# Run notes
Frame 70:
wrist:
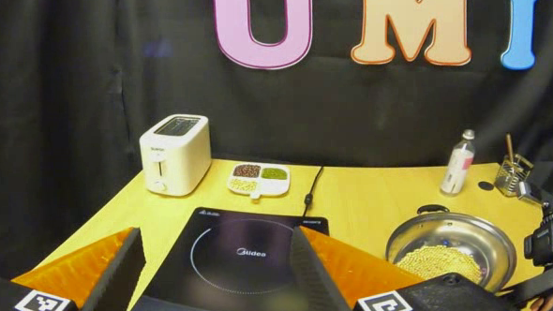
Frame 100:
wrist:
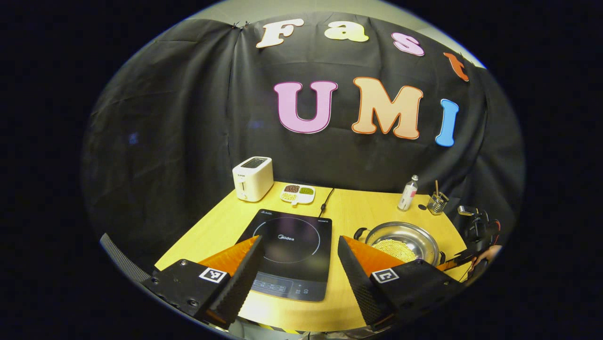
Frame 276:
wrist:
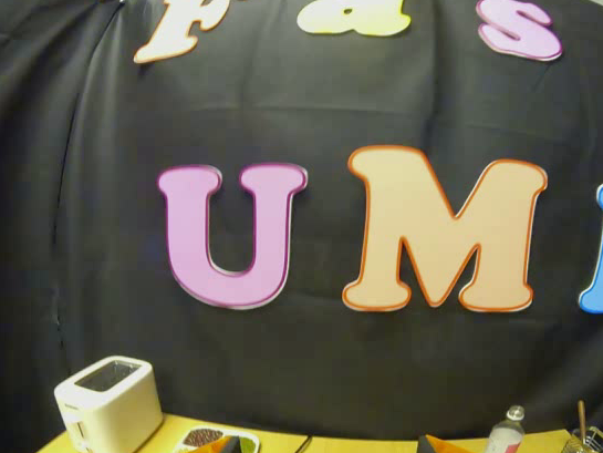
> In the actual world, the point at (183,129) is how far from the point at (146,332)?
495 millimeters
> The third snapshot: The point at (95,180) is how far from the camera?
721 millimeters
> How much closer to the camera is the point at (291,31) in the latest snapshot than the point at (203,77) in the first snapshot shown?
162 millimeters
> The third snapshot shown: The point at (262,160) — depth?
634 millimeters
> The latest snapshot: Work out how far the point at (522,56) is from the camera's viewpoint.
549 millimeters
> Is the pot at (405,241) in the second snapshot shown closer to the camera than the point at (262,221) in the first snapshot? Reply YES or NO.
YES
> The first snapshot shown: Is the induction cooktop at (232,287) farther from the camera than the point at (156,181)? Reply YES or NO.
NO
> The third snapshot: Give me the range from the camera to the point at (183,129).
687 millimeters
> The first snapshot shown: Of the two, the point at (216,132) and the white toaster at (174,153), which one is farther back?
the point at (216,132)
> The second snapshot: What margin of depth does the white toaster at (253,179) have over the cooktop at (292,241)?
220 millimeters
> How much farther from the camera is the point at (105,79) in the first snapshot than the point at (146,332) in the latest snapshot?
106 millimeters
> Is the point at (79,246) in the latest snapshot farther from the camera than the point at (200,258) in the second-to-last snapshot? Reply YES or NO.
YES
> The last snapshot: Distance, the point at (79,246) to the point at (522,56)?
1076 millimeters
